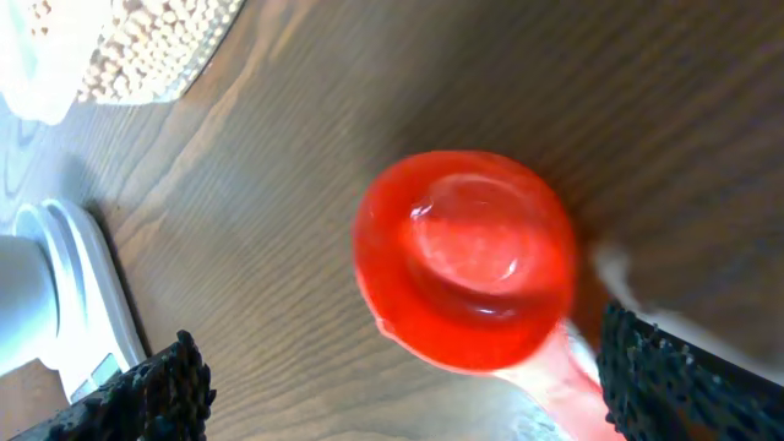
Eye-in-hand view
What's the planar correction from the current tool axis to the tub @ (136, 50) in cm? Just the number. Positive means right and up. (-11.7, 6.6)
What is the projected distance from the fingertips to the tub @ (136, 50) along the approach direction in cm? Just the number. 12.5
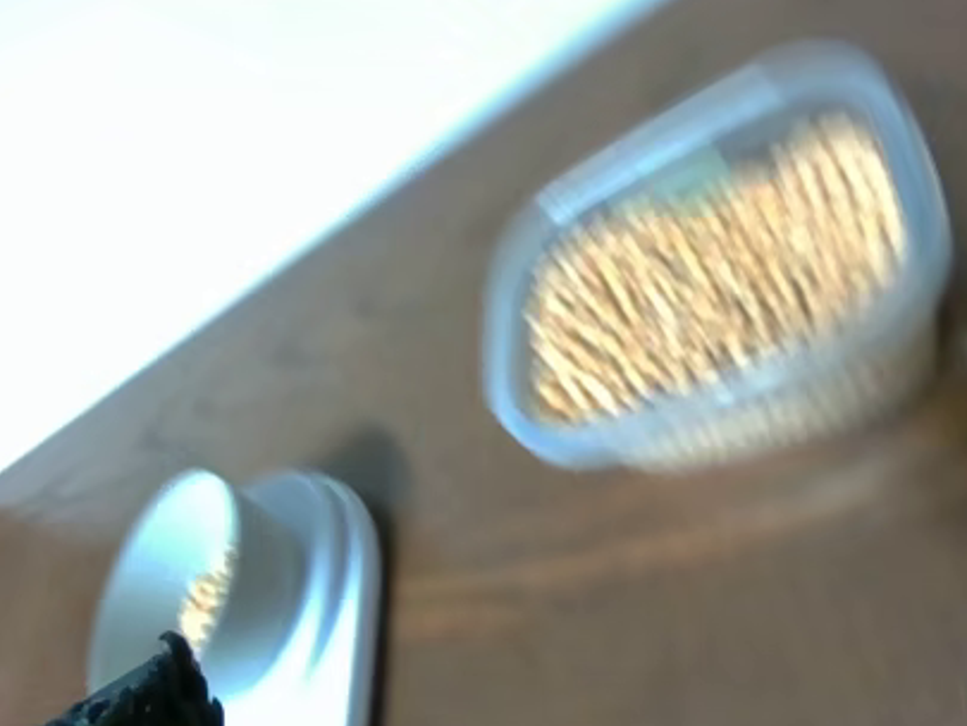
What's the planar correction from the current tool axis to the tub @ (722, 251) in cm? Just the number. Positive means right and up. (5.5, 0.7)
What is the projected distance from the fingertips to the scale @ (323, 681) along the approach direction in cm? Just the number. 20.3
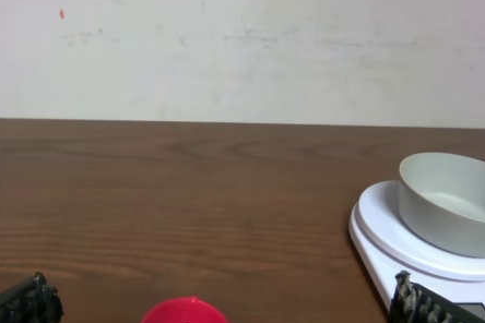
What is the projected distance from the fingertips to the bowl @ (472, 204) along the approach direction in cm? Just the number. 23.8
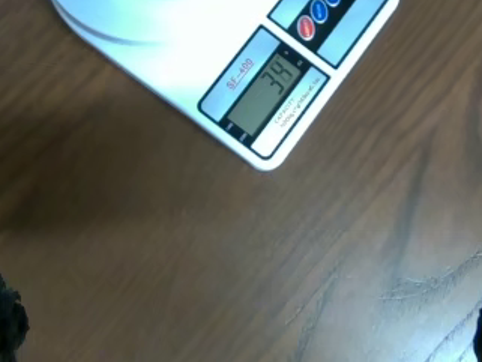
What is the projected distance from the fingertips to the white digital scale @ (328, 39) along the approach direction in cm? Just the number. 23.6
